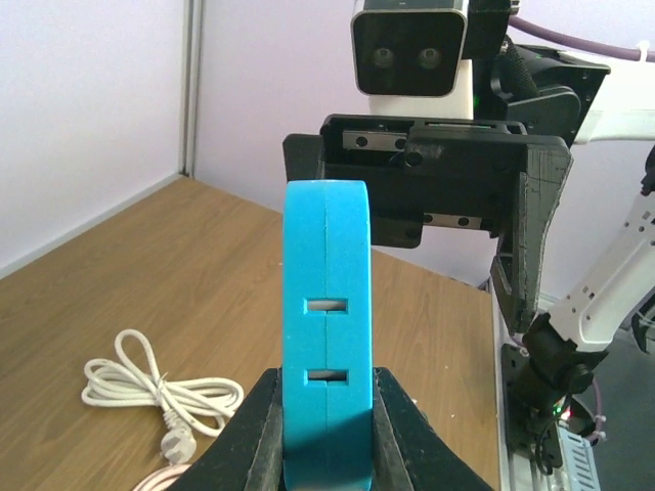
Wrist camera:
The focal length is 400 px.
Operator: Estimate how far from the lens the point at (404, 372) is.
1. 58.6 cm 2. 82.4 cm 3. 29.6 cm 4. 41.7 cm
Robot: 1
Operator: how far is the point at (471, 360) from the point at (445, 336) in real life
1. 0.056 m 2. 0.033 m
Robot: 1
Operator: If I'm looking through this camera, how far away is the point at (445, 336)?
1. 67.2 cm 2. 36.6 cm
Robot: 1
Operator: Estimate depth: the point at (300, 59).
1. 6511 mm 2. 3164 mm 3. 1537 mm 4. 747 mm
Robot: 4
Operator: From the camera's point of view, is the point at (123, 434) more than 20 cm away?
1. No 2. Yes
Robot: 2
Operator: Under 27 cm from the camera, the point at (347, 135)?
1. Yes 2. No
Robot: 1
